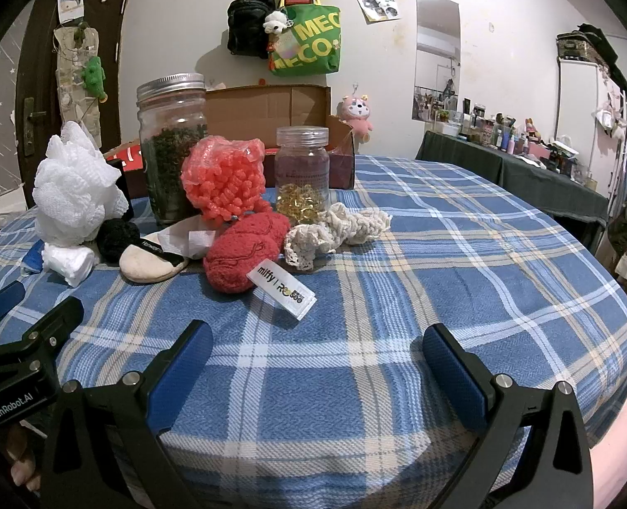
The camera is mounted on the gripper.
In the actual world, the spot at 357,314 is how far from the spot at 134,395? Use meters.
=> 0.101 m
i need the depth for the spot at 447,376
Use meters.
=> 0.077 m
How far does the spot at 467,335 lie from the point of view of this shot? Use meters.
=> 0.106 m
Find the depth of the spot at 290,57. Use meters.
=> 0.878 m
